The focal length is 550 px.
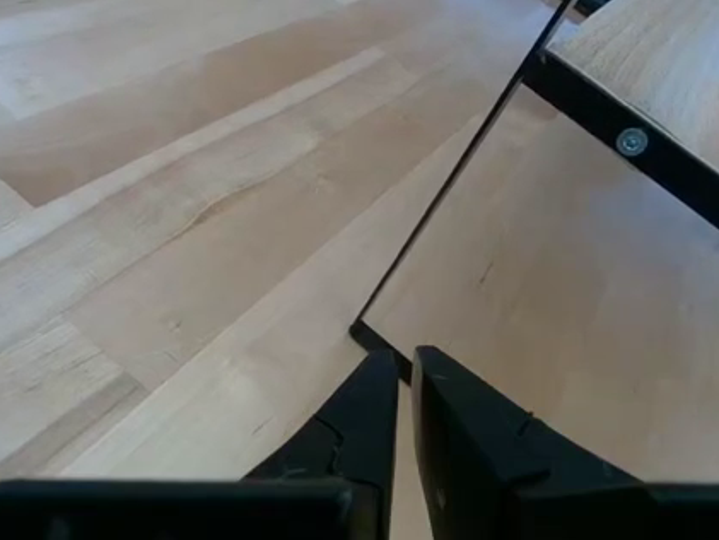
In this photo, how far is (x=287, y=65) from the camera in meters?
0.364

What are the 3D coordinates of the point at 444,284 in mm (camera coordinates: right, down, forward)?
(45, 8, 295)

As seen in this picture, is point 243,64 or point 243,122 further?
point 243,64

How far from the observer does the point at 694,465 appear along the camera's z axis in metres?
0.284

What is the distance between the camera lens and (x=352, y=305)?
0.866ft

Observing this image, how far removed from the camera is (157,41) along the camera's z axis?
1.079 ft

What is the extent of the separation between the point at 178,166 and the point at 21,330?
0.365ft

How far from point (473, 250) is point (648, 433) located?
0.433ft

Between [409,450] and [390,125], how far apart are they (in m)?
0.218

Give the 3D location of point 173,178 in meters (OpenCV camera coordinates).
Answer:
(-0.091, -0.044, 0.269)

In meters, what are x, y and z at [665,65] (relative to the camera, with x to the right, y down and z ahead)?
(0.095, -0.064, 0.174)

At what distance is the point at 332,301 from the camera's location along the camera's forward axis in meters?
0.260

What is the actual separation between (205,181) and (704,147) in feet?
0.695

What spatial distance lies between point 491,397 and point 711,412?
303 millimetres

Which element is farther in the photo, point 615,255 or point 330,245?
point 615,255

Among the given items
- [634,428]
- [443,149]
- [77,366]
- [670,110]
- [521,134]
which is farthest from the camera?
[521,134]

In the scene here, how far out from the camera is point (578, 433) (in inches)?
10.55

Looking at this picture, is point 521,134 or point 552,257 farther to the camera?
point 521,134

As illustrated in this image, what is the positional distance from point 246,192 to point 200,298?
0.071m

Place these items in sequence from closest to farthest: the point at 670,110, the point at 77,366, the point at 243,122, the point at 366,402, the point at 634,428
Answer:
the point at 366,402, the point at 670,110, the point at 77,366, the point at 634,428, the point at 243,122

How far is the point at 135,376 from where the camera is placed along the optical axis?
20.4 centimetres

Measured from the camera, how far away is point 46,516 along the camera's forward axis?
34 millimetres

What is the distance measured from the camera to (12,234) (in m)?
0.219
